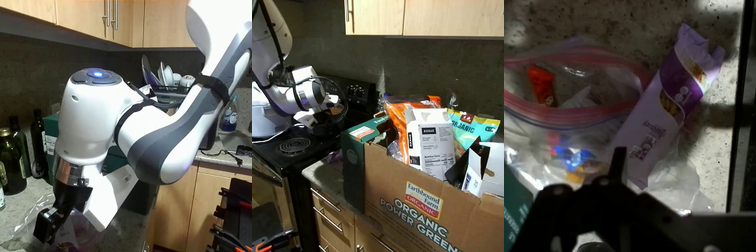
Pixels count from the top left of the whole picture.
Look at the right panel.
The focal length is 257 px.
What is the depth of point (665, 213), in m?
0.088
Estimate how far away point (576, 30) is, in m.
0.241
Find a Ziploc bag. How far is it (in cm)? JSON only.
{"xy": [550, 117], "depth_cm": 28.7}
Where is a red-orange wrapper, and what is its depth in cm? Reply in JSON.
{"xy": [541, 84], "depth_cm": 27.0}
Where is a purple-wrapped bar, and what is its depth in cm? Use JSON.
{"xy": [655, 122], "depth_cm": 23.8}
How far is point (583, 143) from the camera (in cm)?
30.6
